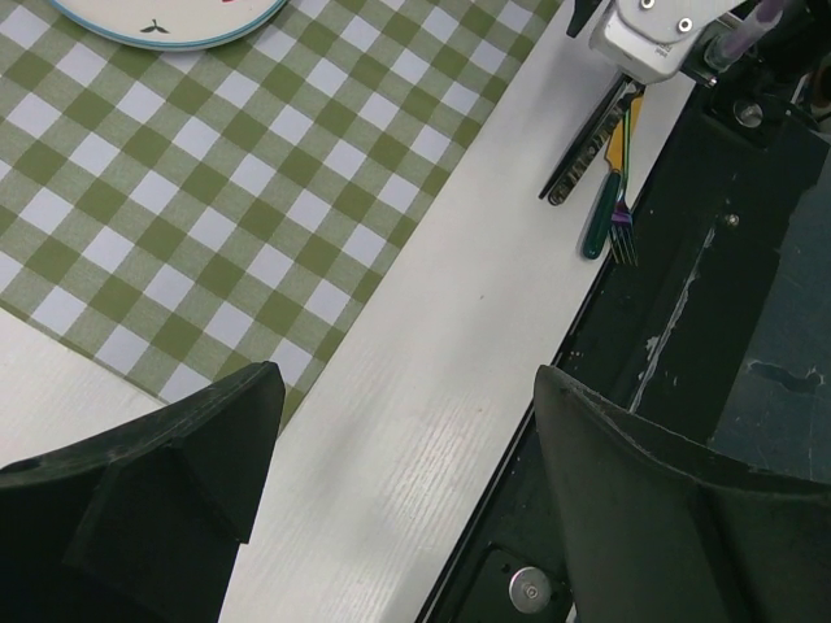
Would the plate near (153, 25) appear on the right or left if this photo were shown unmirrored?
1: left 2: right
1
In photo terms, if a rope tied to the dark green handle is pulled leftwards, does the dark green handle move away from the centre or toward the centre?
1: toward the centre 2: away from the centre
1
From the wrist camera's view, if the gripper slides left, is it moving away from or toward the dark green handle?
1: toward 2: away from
2
